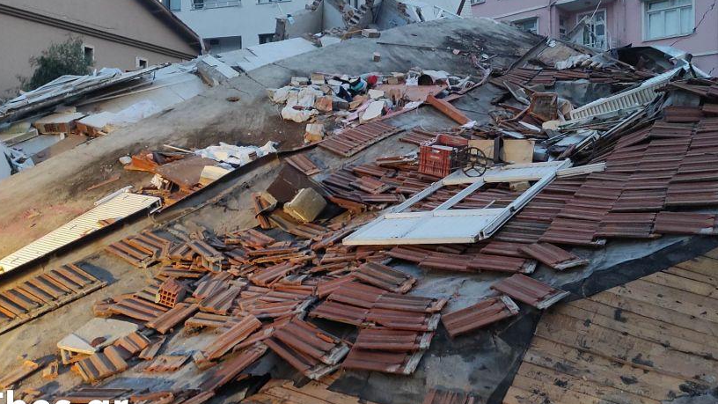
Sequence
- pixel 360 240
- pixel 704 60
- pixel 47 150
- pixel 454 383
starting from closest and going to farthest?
pixel 454 383 < pixel 360 240 < pixel 47 150 < pixel 704 60

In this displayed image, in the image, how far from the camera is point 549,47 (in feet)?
56.6

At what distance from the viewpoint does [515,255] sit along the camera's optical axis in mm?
5749

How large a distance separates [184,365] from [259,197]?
12.3 feet

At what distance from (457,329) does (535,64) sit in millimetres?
12826

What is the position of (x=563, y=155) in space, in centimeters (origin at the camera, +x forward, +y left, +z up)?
(883, -305, 69)

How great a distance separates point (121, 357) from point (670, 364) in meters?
5.37

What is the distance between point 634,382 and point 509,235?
2194 mm

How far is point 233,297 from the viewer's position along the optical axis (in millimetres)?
7282

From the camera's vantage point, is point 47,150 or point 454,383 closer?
point 454,383

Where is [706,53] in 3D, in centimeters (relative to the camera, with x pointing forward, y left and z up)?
(2074, -1244, 532)

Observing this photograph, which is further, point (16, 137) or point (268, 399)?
point (16, 137)

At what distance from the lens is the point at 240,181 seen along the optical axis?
412 inches

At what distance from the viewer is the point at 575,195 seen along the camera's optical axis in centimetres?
663

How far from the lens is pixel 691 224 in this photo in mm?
5226

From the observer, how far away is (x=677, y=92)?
8.19 m

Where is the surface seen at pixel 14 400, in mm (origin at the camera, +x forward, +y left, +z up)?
(6457, 3459, -1989)

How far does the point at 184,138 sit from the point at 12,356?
6.23 meters

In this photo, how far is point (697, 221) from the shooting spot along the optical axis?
5.25m

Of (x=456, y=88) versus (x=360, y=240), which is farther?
(x=456, y=88)

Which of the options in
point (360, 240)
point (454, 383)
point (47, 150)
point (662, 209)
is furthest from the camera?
point (47, 150)

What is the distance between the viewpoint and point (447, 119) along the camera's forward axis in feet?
41.6

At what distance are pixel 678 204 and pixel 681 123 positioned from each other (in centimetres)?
269
